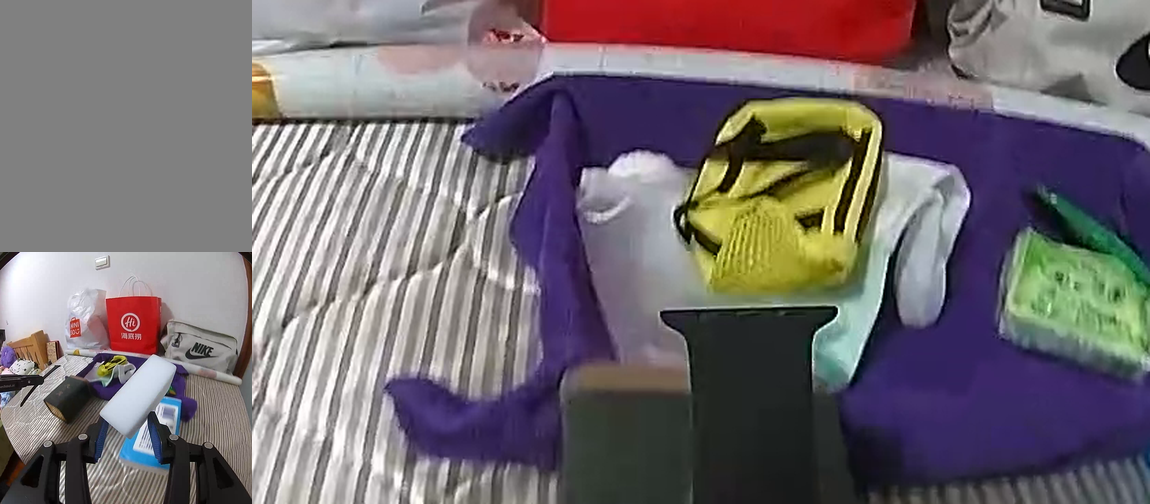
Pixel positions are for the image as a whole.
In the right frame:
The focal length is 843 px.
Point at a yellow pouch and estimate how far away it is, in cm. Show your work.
Location: (786, 206)
Opposite edges: (683, 197), (876, 197)
Apparent span = 876 - 683 = 193 px
Physical span ≈ 7.6 cm
Depth = focal length × physical span / apparent span = 843 × 7.6 / 193 = 33.2 cm
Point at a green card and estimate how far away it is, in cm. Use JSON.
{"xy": [1079, 306], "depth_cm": 34.3}
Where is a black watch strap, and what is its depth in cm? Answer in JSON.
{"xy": [757, 492], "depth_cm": 13.2}
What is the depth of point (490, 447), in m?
0.26
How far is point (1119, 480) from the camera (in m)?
0.32
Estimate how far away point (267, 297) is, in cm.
30.2
